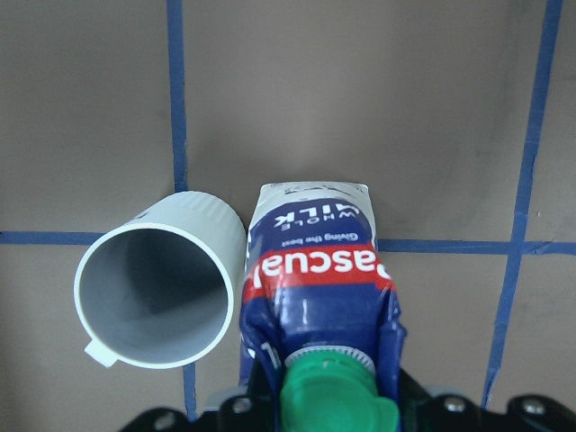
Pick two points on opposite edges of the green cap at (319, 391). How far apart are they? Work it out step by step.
True size ≈ 2.9 cm
Edge pixels: (282, 391), (376, 391)
Size in pixels = 376 − 282 = 94 px
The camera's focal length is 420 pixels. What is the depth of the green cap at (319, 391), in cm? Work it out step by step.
Distance = focal length × true size ÷ size in pixels = 420 × 2.9 ÷ 94 = 13.0 cm
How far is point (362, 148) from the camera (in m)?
0.291
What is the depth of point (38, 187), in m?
0.304
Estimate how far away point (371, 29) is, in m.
0.271
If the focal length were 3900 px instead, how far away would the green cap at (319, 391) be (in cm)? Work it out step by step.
Distance = focal length × true size ÷ size in pixels = 3900 × 2.9 ÷ 94 = 120.3 cm
